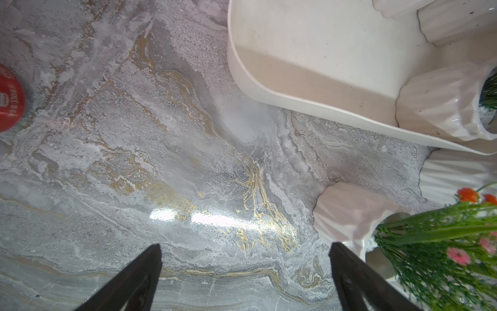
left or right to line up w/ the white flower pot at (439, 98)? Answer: right
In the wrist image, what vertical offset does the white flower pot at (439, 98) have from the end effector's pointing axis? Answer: up by 1.9 in
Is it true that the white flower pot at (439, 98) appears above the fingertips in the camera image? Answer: yes
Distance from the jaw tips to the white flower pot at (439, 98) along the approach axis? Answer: approximately 6.0 in
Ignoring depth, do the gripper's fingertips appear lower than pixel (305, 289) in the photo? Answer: no
